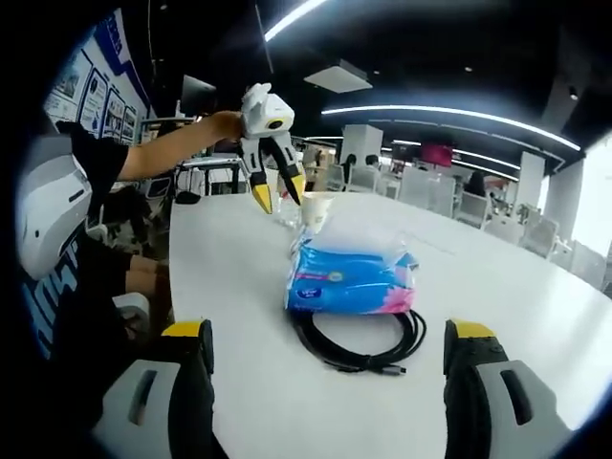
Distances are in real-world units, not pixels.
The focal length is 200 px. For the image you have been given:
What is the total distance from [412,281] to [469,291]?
184 millimetres

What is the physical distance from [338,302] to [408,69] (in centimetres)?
314.2

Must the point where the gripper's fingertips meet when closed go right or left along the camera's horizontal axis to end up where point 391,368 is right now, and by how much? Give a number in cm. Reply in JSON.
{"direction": "right", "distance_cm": 5.0}

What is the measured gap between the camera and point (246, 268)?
0.284 meters

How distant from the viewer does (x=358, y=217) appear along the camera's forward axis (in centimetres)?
65.2

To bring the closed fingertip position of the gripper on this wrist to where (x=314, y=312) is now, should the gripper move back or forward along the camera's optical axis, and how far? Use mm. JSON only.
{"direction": "forward", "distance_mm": 92}

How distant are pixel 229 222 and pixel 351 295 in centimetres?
37.5

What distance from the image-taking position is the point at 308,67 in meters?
2.401

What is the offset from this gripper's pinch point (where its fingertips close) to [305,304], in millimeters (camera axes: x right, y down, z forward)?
(-29, 14, 62)

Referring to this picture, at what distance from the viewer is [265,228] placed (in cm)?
45.3

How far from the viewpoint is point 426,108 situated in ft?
9.207

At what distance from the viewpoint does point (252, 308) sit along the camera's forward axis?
209 millimetres

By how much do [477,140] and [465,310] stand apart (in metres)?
4.685

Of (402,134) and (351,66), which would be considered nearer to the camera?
(351,66)

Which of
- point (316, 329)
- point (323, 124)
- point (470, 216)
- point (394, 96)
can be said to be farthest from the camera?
point (323, 124)

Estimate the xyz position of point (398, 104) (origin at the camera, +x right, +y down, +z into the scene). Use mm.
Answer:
(1405, -2424, 3090)

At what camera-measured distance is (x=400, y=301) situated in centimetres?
20.1

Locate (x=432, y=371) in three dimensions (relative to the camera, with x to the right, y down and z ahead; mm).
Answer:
(106, 135, 143)

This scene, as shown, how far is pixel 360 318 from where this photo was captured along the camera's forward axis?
0.218 m

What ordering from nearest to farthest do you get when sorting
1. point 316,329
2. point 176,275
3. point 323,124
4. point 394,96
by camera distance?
point 316,329 → point 176,275 → point 394,96 → point 323,124

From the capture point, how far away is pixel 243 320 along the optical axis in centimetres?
18.8

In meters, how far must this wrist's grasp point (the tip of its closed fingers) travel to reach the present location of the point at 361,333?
0.089

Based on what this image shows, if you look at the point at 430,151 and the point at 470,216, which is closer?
the point at 470,216

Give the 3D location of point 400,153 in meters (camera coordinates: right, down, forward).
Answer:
(1.282, -1.337, 3.056)

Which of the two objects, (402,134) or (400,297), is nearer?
(400,297)

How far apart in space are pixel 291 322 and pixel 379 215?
58.7 cm

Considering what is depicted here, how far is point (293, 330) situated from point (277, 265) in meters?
0.134
